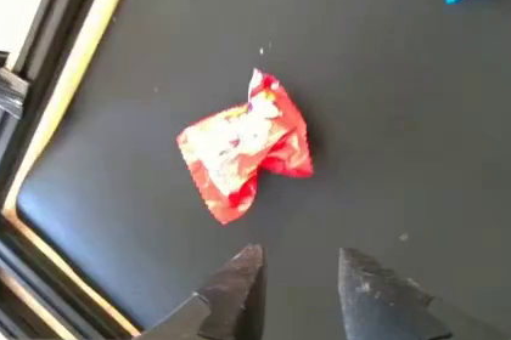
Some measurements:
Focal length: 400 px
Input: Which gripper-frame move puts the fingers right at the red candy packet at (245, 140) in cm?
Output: left by 2.4 centimetres; up by 1.1 centimetres; forward by 11.8 centimetres
